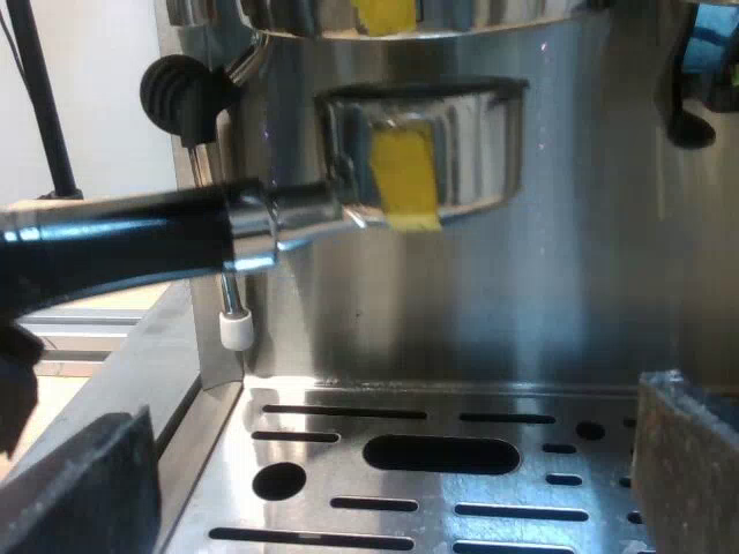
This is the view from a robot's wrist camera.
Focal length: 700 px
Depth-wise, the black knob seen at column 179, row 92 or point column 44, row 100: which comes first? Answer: black knob seen at column 179, row 92
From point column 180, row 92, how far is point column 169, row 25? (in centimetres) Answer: 2.2
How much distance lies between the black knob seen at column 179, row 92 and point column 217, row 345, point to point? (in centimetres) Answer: 11.1
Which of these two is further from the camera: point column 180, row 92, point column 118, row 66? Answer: point column 118, row 66
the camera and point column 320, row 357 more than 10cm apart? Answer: yes
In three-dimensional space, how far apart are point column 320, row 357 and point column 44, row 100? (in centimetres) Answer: 62.8
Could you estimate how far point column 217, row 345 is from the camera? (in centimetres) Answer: 30.2
